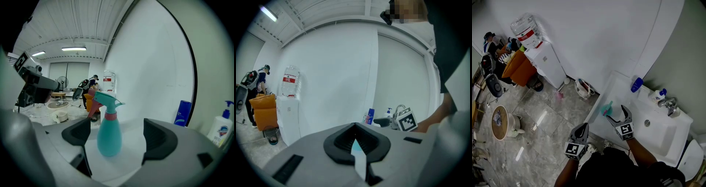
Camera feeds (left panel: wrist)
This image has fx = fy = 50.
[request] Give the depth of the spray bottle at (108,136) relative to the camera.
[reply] Roughly 4.9in from the viewpoint.
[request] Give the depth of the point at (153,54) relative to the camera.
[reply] Roughly 13.4in from the viewpoint.
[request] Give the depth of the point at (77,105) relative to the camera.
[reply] Roughly 85.2in from the viewpoint.
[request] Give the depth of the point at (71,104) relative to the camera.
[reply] Roughly 84.2in from the viewpoint.
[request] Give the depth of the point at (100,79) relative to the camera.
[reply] Roughly 151.7in from the viewpoint.
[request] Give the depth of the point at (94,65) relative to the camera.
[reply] Roughly 142.5in from the viewpoint.
